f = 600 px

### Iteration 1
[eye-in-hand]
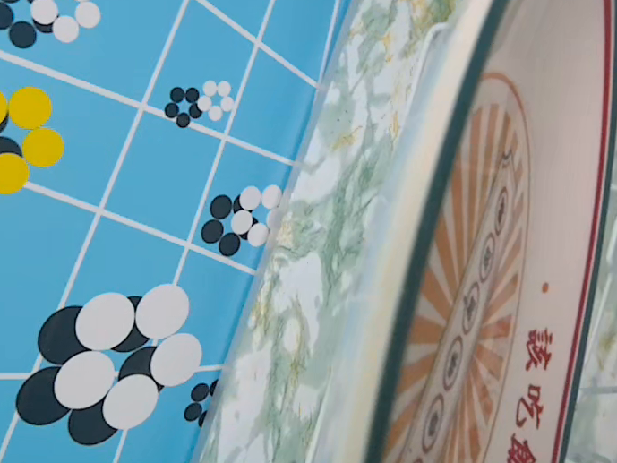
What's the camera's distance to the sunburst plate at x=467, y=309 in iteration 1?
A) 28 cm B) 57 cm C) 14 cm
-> C
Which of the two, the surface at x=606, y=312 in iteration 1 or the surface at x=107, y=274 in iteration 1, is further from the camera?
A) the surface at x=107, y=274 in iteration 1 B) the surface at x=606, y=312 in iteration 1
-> A

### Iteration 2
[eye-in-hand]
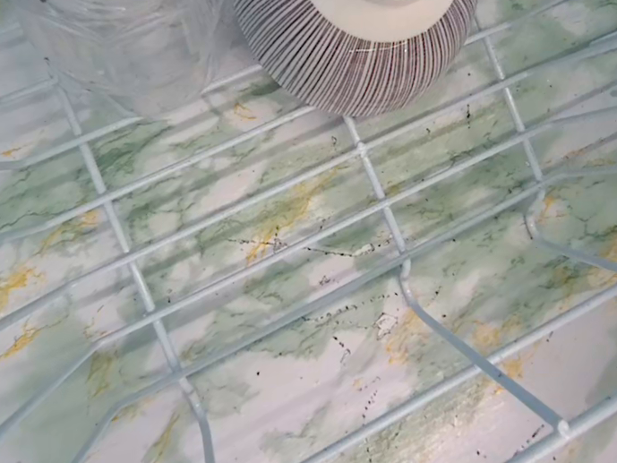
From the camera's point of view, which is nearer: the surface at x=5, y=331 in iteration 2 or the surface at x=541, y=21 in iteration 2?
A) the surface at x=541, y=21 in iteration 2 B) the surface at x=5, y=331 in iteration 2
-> B
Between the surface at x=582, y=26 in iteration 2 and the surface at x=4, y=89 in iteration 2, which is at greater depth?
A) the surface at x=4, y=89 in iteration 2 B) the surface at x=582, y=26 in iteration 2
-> B
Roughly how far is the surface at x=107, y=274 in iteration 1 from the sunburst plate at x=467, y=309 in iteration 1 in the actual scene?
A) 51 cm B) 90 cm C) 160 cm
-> A
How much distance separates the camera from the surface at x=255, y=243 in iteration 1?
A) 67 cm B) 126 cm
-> A
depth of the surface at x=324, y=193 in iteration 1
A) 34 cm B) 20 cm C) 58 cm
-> C
